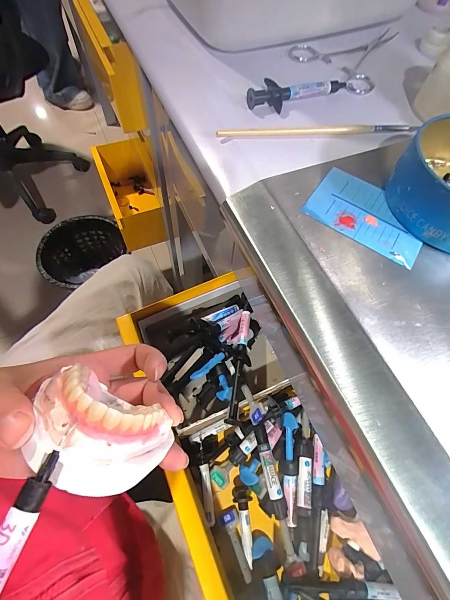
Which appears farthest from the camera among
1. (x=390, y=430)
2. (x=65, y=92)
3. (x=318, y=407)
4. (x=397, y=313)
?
(x=65, y=92)

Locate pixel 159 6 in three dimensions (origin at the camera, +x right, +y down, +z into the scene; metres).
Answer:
(-0.073, -0.325, 0.324)

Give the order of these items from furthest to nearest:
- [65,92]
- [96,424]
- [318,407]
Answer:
[65,92] > [318,407] > [96,424]

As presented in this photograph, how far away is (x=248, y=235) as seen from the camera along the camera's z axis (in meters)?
0.21

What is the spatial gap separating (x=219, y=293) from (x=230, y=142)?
0.16 m

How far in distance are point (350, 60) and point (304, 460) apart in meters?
0.41

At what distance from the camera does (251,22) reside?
0.28m

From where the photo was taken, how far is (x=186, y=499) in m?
0.25

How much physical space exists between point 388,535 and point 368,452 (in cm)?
19.6

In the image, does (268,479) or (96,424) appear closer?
(96,424)

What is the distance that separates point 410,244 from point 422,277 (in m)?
0.03

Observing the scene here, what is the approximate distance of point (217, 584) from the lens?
22.8cm

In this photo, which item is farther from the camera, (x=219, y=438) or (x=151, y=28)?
(x=151, y=28)

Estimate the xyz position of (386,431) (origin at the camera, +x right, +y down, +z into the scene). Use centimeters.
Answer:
(8.4, 6.8, 15.1)

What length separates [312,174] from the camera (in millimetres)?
229

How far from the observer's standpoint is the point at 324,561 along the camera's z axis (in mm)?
268

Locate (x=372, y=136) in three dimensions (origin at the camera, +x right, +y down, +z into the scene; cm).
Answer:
(12.7, -14.1, 25.2)

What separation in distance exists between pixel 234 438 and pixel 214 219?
0.62 m

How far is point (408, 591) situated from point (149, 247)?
0.77 metres

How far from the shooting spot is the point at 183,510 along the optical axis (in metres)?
0.24

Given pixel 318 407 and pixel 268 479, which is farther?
pixel 318 407

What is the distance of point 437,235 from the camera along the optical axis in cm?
19.3

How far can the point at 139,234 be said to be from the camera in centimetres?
74.2
